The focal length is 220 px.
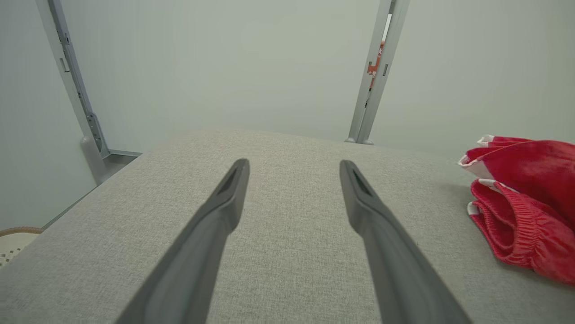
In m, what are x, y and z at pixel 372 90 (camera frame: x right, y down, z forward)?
(0.278, -0.208, 0.706)

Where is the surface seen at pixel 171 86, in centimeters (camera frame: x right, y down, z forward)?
(-39.4, -23.4, 74.3)

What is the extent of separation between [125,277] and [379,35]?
758 mm

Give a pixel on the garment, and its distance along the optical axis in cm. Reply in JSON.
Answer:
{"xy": [526, 212], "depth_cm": 21.8}

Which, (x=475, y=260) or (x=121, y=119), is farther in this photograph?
(x=121, y=119)

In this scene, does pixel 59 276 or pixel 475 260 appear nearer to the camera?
pixel 59 276

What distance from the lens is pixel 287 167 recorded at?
1.150ft

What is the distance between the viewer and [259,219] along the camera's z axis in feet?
0.84

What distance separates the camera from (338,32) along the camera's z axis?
634 millimetres

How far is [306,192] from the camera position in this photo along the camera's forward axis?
0.30m

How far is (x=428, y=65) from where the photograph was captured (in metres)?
0.65

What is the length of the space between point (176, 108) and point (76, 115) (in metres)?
0.28

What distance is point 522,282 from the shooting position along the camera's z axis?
0.676 ft

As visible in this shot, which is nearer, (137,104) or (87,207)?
(87,207)

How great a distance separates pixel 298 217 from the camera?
0.857 ft

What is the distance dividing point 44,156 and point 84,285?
21.72 inches

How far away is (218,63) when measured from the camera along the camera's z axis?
69.9 centimetres

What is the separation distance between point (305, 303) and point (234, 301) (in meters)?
0.06
